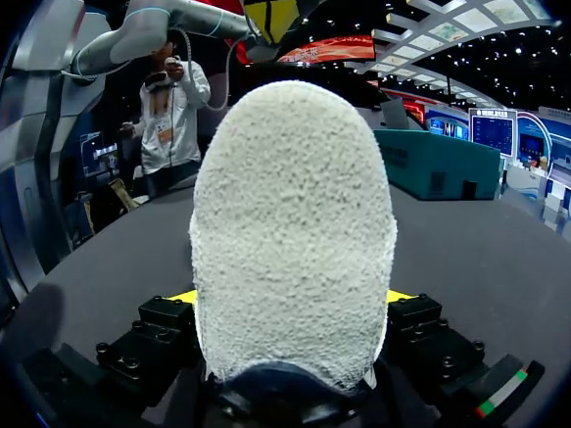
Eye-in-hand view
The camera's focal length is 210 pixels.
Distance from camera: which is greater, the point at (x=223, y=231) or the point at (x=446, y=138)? The point at (x=446, y=138), by depth.
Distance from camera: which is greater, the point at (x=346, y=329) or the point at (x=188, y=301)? The point at (x=188, y=301), by depth.
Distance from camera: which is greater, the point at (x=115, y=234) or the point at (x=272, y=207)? The point at (x=115, y=234), by depth.
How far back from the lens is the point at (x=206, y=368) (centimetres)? Maybe 6.2cm.
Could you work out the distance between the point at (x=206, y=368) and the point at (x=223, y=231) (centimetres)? Approximately 5.9cm.
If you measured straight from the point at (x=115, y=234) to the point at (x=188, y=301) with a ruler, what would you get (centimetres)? Just about 29.6cm.
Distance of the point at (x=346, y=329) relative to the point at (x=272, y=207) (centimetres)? I'd say 4.0cm.
